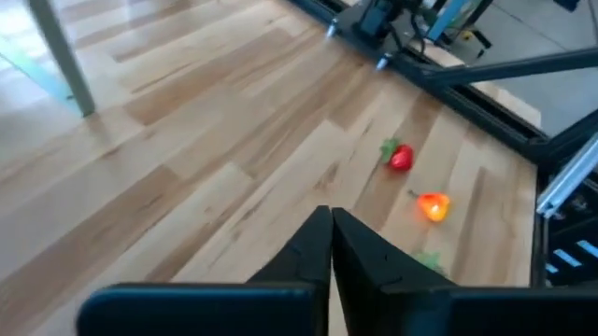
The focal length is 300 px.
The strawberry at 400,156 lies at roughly 0.381 m from the camera.
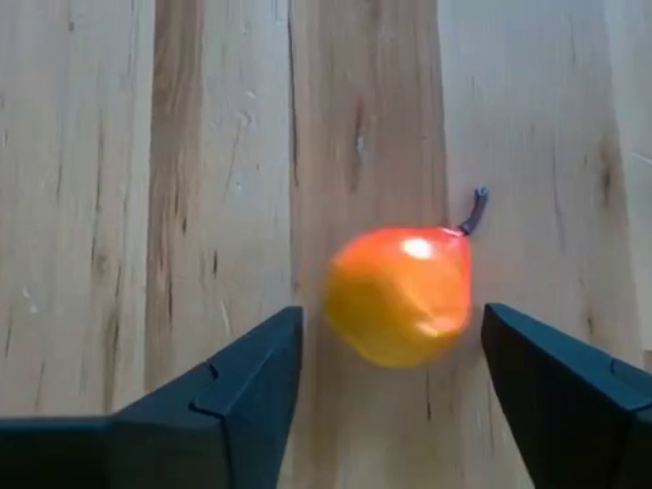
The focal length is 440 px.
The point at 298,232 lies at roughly 0.123 m from the camera.
